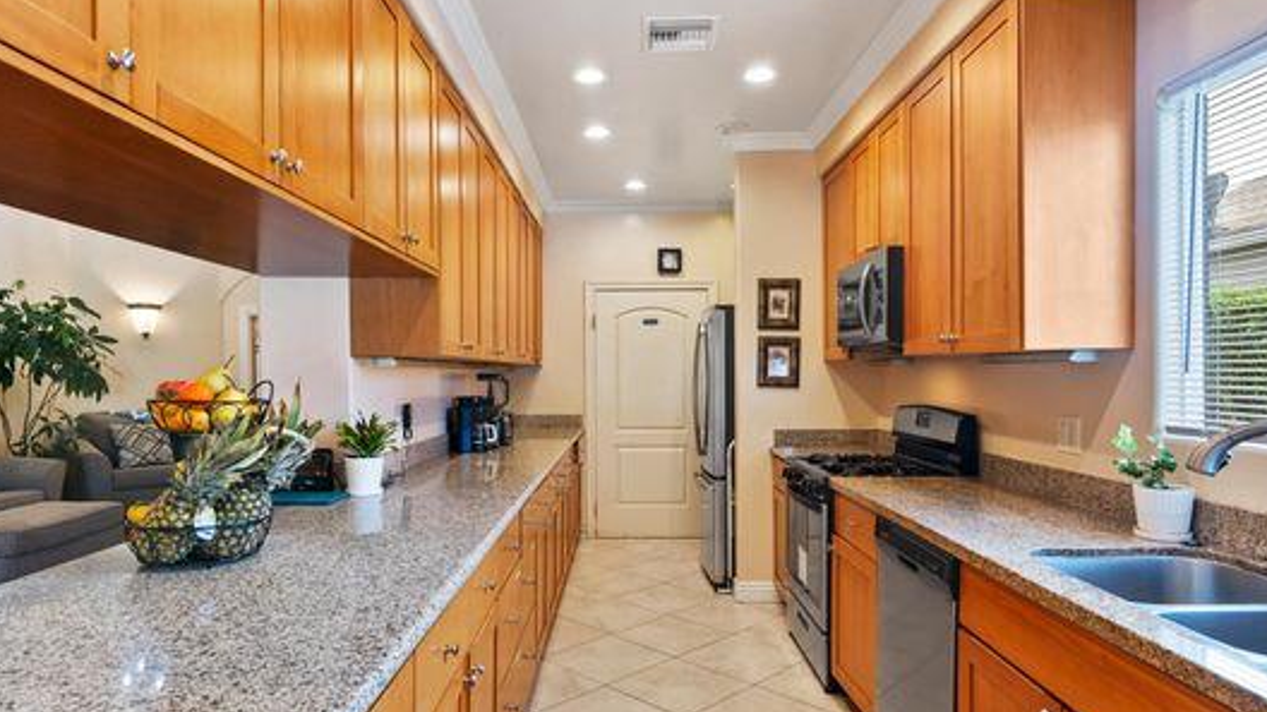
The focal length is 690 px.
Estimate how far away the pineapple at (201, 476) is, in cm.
137.7
